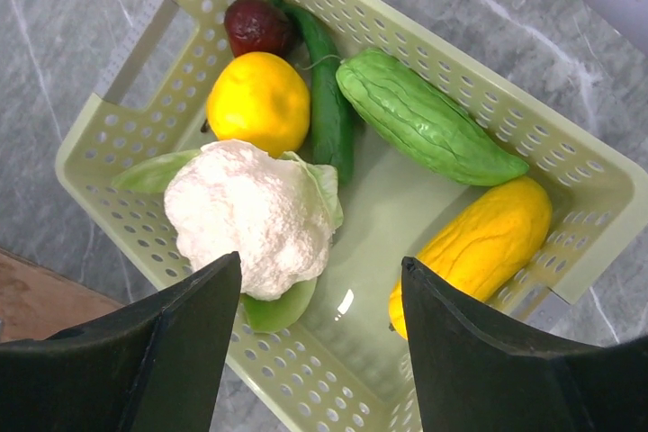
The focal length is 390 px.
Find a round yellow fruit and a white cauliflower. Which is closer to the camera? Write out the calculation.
Round yellow fruit: pixel (259, 102), depth ≈ 24.5 cm
White cauliflower: pixel (247, 211), depth ≈ 20.7 cm
Depths: 20.7 < 24.5
Answer: white cauliflower
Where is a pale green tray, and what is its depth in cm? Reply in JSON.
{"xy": [594, 180], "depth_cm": 19.8}
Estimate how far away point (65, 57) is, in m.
0.376
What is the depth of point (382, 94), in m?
0.238
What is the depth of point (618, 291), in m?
0.241
